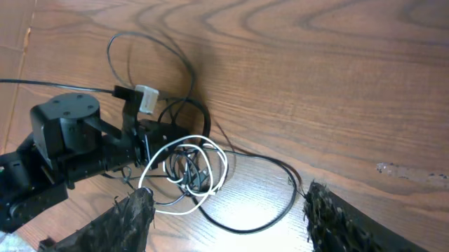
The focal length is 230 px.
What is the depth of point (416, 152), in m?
0.29
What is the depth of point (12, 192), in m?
0.25
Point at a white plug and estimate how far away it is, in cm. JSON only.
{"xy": [150, 92], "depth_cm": 35.7}
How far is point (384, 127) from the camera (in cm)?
31.1
